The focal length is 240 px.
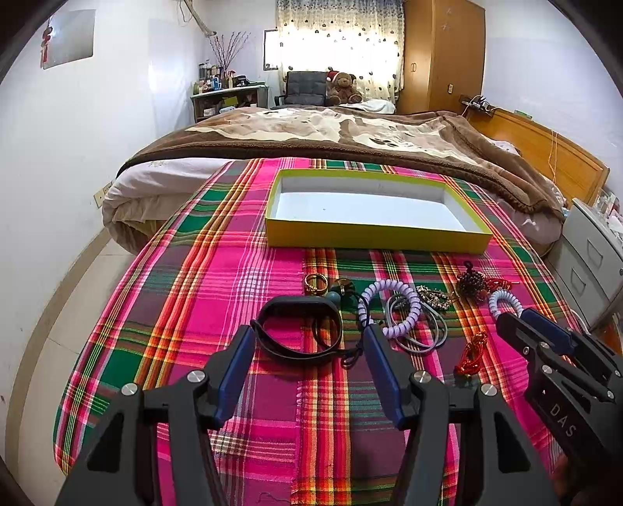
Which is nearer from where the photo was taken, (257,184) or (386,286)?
(386,286)

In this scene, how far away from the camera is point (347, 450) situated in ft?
0.370

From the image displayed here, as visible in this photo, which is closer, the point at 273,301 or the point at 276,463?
the point at 276,463

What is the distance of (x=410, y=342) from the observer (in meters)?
0.171

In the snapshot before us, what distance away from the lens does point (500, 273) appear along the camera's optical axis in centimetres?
23.1

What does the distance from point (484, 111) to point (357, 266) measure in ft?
6.718

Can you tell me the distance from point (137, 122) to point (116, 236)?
119.8 centimetres

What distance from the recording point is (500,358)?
151 mm

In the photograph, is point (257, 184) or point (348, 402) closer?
point (348, 402)

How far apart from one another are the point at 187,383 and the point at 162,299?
0.507 ft

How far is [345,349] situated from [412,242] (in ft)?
0.473

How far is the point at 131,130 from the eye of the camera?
1.109m

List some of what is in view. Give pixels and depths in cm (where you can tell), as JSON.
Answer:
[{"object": "plaid cloth", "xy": [218, 311], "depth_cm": 18.9}, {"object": "gold ring", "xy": [315, 283]}, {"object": "purple coil bracelet", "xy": [389, 308]}, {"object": "black wristband", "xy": [300, 331], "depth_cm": 17.9}, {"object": "shallow yellow box", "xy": [374, 236], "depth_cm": 23.8}, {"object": "grey band", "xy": [423, 337]}]

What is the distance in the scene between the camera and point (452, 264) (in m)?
0.238

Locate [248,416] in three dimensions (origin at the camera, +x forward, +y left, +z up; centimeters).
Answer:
(12.8, 3.8, -9.5)

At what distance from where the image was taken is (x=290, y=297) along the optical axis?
18.1 cm

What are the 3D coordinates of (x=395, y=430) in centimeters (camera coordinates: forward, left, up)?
(12.1, -5.6, -10.4)

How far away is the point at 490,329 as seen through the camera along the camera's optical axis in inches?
6.86
